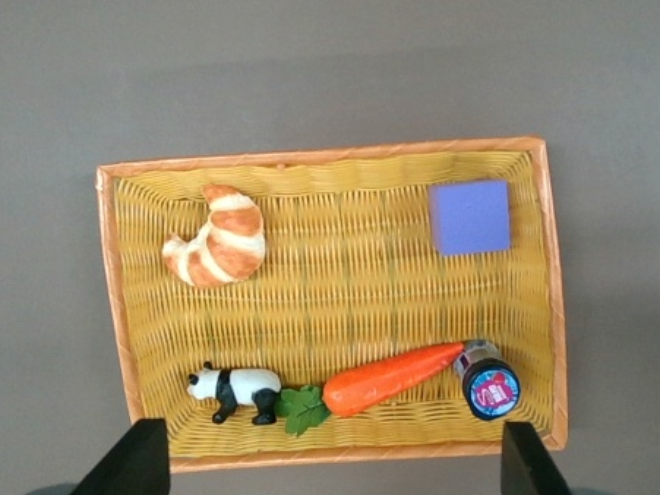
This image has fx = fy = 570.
> Would denying that the carrot is to the right of the croissant be a mistake?
1) yes 2) no
1) yes
> Treated as a south-up map, would the small bottle near column 492, row 390 lie to the south of the purple cube near column 470, row 217?
1) no 2) yes
1) no
> Turned a quarter turn clockwise, would the small bottle near column 492, row 390 sit above the croissant in the picture?
1) no 2) yes
1) no
> Treating the picture as a map oriented with north at the top, which is further south: the purple cube near column 470, row 217 or the small bottle near column 492, row 390?
1) the purple cube 2) the small bottle
2) the small bottle
> If the image is cropped to the columns between its right edge and the carrot's center, is the small bottle near column 492, row 390's center inside the crop?
1) yes 2) no
1) yes
